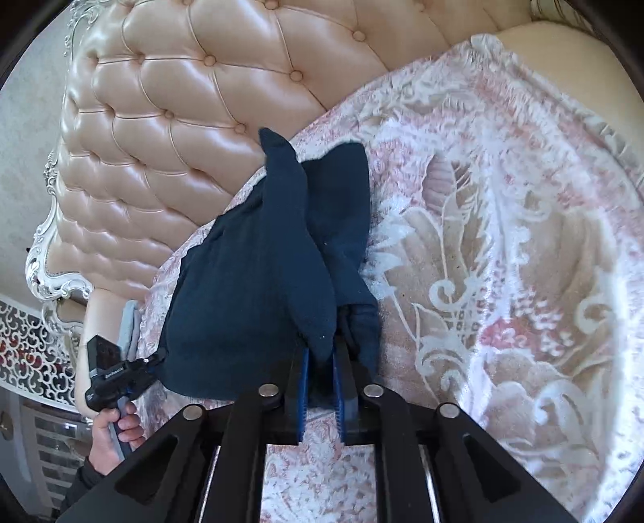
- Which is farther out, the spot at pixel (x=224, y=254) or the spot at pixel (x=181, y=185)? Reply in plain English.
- The spot at pixel (x=181, y=185), I'd say.
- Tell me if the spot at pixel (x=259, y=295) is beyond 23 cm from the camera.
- no
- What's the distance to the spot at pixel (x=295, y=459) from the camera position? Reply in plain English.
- I'd say 12.4 cm.
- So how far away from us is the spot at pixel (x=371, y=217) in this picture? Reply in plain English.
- 16.7 cm.
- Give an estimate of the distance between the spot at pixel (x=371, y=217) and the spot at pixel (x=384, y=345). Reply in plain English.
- Close to 8.8 cm.
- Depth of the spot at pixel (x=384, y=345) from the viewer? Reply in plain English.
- Close to 12.4 cm.
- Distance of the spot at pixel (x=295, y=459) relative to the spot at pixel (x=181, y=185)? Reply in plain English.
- Approximately 51.9 cm.
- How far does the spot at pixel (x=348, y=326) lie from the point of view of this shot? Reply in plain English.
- It's about 11.9 cm away.
